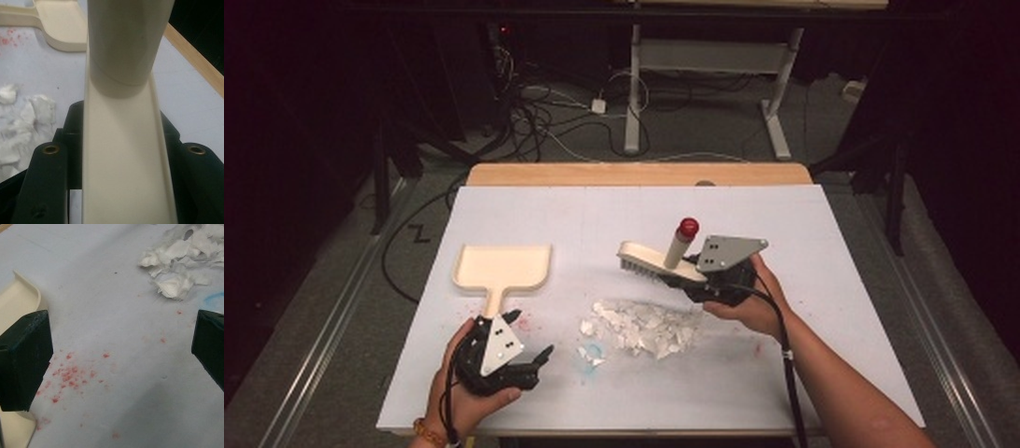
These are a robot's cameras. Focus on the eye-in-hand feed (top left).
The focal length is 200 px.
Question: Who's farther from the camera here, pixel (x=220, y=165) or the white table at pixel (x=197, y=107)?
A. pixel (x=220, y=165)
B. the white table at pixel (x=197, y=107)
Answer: B.

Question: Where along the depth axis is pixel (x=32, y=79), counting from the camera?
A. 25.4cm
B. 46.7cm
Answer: A.

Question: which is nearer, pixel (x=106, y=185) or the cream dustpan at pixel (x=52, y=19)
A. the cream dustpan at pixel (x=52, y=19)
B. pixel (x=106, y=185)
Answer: B.

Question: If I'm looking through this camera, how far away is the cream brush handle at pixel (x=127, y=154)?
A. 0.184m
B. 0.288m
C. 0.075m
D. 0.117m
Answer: C.

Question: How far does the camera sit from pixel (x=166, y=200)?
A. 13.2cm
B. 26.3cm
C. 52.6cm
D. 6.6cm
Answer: D.

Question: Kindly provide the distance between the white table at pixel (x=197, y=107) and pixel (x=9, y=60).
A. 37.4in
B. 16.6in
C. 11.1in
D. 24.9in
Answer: C.

